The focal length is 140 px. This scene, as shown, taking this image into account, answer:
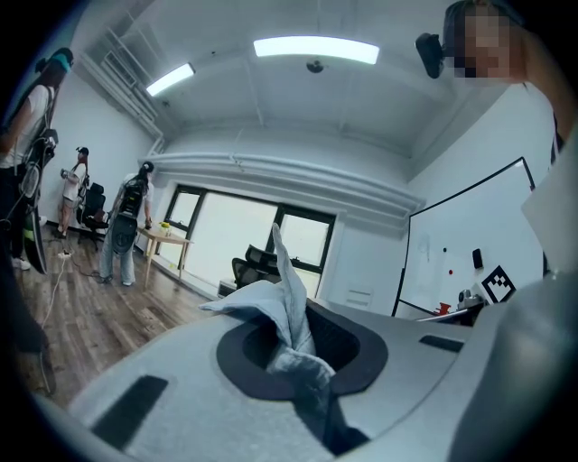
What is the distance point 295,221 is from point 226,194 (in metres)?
1.44

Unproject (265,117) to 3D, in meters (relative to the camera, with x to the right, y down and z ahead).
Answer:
(-0.510, -2.137, 2.101)

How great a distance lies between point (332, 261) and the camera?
5.715 feet

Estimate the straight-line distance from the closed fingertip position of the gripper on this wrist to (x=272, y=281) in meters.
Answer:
0.95

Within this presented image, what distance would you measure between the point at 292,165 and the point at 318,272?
5.004 ft

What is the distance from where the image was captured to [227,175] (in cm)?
212.7

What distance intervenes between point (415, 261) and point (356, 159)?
1.66 metres

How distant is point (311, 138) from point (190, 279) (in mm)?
3167

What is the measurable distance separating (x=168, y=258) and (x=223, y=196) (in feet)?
6.15

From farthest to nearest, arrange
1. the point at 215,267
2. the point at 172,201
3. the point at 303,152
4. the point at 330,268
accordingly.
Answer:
the point at 172,201 → the point at 215,267 → the point at 303,152 → the point at 330,268

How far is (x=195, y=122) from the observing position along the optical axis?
229.0cm

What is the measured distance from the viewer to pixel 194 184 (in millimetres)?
2318

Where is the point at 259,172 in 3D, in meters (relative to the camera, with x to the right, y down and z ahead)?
(-0.478, -0.840, 1.832)

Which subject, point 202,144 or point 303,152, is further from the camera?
point 202,144

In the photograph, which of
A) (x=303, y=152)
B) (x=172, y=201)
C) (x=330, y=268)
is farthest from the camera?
(x=172, y=201)

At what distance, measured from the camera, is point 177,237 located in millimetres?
1789

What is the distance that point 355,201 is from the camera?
6.131 feet

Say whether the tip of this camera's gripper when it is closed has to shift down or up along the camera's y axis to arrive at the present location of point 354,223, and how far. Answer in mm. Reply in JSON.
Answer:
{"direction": "up", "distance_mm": 169}

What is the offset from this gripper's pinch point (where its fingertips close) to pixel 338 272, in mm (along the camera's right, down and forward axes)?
(591, 500, 1619)

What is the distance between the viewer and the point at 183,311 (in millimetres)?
1209

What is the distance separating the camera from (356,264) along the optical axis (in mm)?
1729

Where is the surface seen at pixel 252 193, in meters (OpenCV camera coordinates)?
(-0.655, -0.612, 2.106)

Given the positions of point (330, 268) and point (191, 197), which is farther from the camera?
point (191, 197)

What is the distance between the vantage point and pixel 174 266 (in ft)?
7.17

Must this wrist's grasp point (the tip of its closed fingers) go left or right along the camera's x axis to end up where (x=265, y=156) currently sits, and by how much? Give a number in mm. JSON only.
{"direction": "left", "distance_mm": 337}

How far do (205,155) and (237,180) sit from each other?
2.088 feet

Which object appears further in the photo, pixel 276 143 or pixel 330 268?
pixel 276 143
